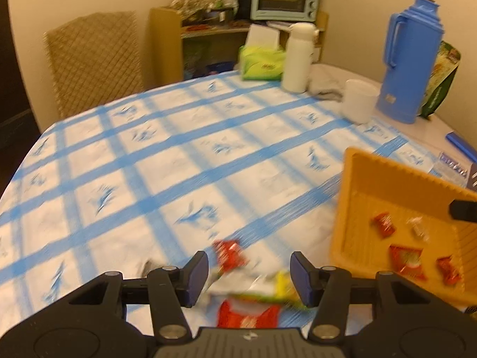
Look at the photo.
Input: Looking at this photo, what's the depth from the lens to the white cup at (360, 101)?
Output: Looks like 51.6 centimeters.
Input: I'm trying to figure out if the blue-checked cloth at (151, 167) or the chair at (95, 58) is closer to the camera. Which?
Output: Going with the blue-checked cloth.
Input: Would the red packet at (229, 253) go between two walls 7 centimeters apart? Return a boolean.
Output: True
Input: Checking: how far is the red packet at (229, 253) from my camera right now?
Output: The camera is 29.2 centimeters from the red packet at (229, 253).
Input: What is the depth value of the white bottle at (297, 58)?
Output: Roughly 58.1 centimeters.
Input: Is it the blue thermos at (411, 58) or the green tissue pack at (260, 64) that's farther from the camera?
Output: Looks like the green tissue pack.
